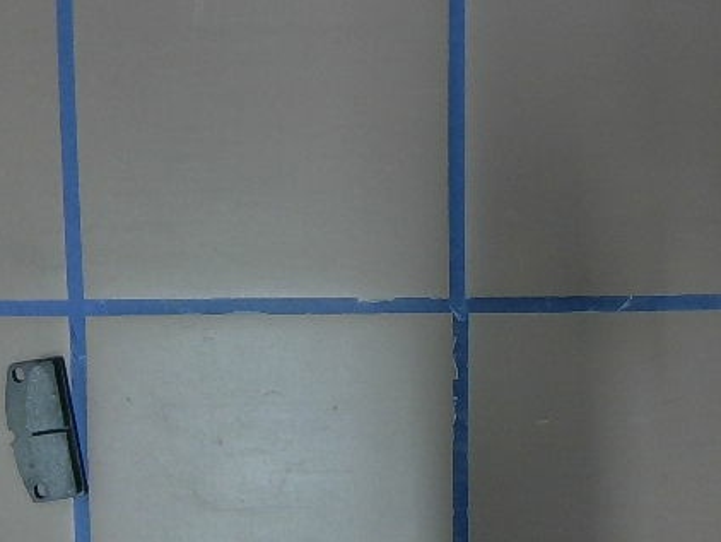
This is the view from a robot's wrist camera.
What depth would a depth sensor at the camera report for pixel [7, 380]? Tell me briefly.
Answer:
The distance between the lens and pixel [7, 380] is 50.1 cm.
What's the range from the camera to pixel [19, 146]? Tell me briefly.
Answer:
The camera's distance to pixel [19, 146] comes out to 50.1 cm.
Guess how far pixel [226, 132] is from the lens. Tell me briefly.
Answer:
The camera is separated from pixel [226, 132] by 49.5 cm.
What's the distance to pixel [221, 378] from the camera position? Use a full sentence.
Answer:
In this image, the depth of pixel [221, 378] is roughly 49.9 cm.
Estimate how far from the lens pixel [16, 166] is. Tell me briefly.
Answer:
The distance between the lens and pixel [16, 166] is 50.1 cm.
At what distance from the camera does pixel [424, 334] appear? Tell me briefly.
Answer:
The depth of pixel [424, 334] is 49.2 cm.
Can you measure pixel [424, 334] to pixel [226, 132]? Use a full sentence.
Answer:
The segment joining pixel [424, 334] and pixel [226, 132] has a length of 17.5 cm.
